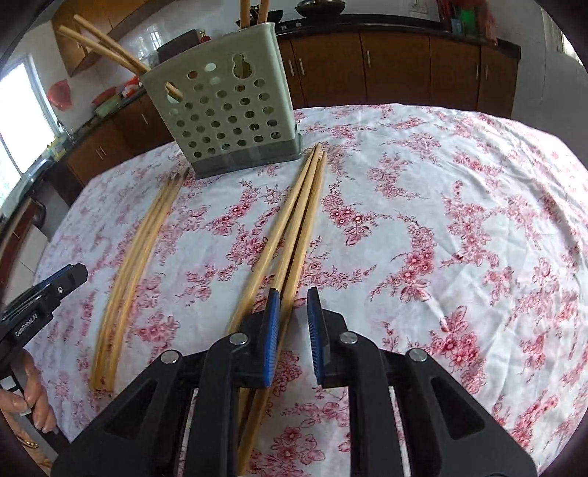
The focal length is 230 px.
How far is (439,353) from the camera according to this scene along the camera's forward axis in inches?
3.67

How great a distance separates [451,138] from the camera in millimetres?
208

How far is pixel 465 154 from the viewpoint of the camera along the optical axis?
186 millimetres

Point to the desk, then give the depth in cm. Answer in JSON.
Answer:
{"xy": [459, 220], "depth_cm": 13.9}

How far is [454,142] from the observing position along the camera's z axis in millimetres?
202

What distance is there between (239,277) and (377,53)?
135.6 cm

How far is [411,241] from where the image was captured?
0.139 meters

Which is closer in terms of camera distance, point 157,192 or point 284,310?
point 284,310

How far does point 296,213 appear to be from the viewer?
0.171 meters

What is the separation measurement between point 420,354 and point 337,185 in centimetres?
15.6

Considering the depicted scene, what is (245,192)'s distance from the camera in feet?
0.678

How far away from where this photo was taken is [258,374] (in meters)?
0.060

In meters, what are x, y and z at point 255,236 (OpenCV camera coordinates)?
(-0.029, -0.001, 0.171)

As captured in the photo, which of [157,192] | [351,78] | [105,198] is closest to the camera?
[157,192]

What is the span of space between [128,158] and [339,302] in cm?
211.0

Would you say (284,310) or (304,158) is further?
(304,158)

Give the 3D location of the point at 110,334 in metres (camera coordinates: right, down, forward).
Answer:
(-0.163, 0.086, 0.139)
